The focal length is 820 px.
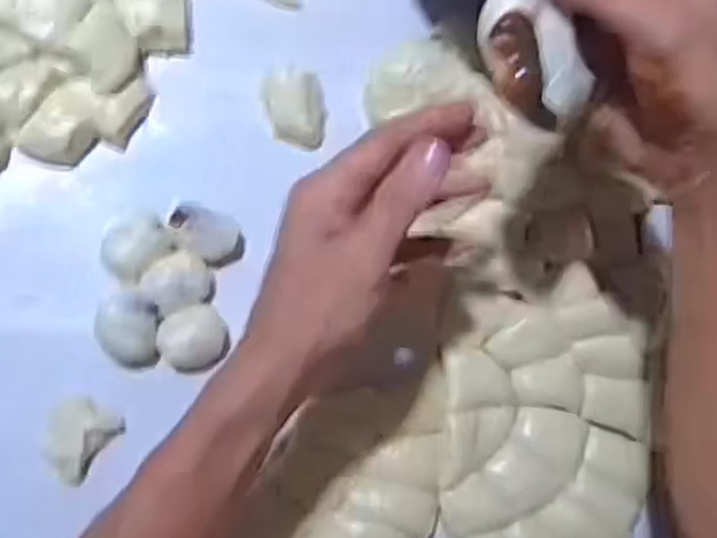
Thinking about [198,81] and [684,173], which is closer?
[684,173]

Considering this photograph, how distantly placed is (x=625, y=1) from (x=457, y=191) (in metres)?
0.111

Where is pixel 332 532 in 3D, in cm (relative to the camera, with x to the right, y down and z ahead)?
(-1.5, 15.5, 48.1)

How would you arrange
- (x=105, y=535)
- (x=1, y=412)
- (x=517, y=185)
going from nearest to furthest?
(x=105, y=535) < (x=1, y=412) < (x=517, y=185)

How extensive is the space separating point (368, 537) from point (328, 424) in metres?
0.070

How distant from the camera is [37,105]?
47.2 cm

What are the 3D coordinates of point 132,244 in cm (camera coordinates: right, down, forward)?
(-13.1, -1.4, 47.2)

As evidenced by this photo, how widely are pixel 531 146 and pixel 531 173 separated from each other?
17 mm

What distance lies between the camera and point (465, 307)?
51.0 cm

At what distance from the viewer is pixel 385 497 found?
1.605 ft

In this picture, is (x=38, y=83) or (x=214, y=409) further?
(x=38, y=83)

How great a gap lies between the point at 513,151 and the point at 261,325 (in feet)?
0.766

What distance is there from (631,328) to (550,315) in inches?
2.12

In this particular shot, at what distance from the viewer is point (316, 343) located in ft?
1.130

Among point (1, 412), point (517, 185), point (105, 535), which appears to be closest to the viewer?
point (105, 535)

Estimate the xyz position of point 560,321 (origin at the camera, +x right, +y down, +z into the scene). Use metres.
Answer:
(0.126, 0.033, 0.519)

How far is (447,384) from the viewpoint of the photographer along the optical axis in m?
0.504

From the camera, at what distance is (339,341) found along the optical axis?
34.8cm

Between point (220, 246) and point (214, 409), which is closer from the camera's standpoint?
point (214, 409)

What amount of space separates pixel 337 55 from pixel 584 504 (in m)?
0.321

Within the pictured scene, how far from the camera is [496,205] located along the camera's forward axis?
1.684 feet

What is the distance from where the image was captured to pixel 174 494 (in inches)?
13.99

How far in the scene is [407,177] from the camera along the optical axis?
34.9 cm
